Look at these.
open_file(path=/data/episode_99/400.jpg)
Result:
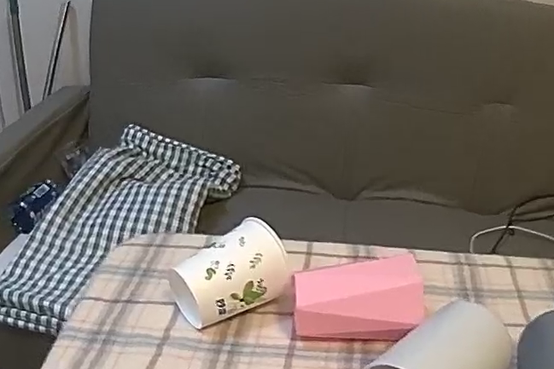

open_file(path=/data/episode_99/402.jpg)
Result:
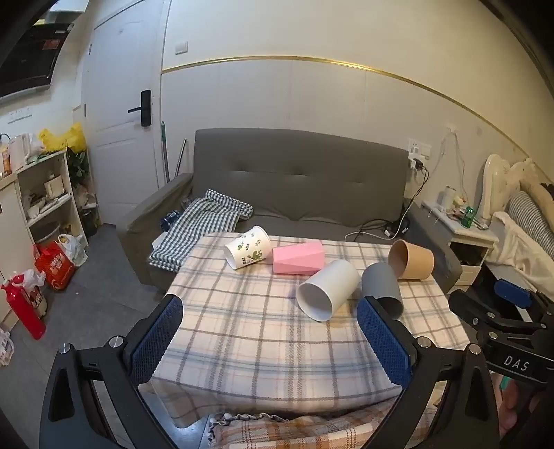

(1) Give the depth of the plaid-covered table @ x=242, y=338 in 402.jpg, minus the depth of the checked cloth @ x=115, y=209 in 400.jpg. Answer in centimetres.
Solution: -60.3 centimetres
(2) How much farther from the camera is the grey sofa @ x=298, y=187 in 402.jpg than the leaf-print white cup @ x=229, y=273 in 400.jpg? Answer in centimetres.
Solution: 64.6 centimetres
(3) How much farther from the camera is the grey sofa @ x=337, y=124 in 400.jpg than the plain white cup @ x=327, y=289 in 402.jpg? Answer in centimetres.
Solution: 73.4 centimetres
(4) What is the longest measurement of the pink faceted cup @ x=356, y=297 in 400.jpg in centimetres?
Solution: 9.8 centimetres
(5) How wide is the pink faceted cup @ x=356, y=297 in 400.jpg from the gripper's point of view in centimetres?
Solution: 6.1 centimetres
